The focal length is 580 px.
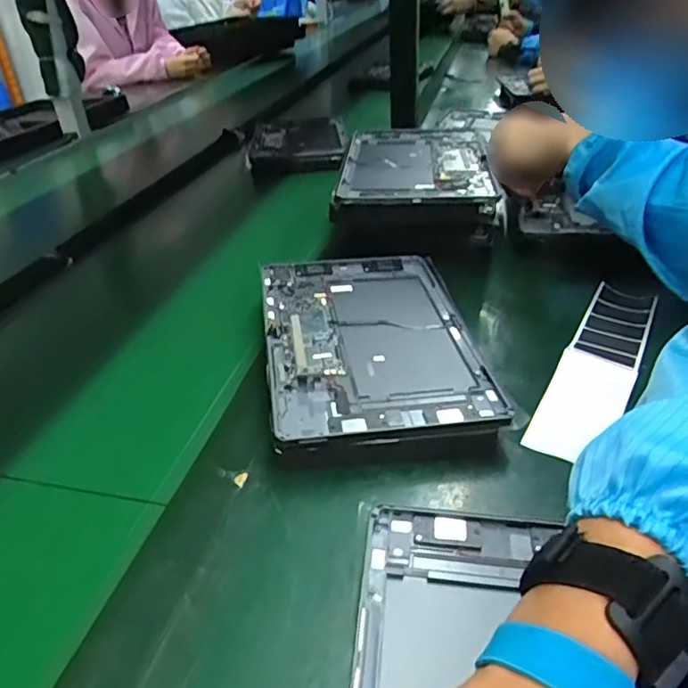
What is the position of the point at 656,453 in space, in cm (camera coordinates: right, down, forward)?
(12.8, 4.5, 24.0)

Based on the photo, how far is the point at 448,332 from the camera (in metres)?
0.49

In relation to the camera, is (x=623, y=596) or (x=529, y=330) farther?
(x=529, y=330)

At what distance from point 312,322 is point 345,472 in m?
0.15

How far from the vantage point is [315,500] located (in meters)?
0.38

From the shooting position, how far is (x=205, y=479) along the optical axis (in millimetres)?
391

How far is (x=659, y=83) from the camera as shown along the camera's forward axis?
606 millimetres

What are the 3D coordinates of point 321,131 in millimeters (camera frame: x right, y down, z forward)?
(-41, -386, 1058)

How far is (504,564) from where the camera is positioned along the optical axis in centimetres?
30.9

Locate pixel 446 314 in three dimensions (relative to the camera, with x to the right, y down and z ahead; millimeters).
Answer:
(91, -26, 516)

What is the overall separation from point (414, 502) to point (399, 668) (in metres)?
0.12

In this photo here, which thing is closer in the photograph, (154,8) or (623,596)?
(623,596)

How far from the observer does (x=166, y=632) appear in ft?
1.01

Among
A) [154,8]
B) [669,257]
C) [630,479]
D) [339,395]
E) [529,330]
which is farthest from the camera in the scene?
[154,8]

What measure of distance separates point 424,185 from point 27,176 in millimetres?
875

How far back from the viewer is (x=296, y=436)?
0.39 metres

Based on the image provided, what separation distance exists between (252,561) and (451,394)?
183mm

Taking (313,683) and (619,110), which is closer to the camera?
(313,683)

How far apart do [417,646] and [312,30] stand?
2.35 meters

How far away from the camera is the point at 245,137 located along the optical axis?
110.0cm

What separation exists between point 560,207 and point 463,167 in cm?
13.8

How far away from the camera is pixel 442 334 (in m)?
0.50

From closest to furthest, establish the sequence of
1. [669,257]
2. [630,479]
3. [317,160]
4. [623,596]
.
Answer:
[623,596] → [630,479] → [669,257] → [317,160]
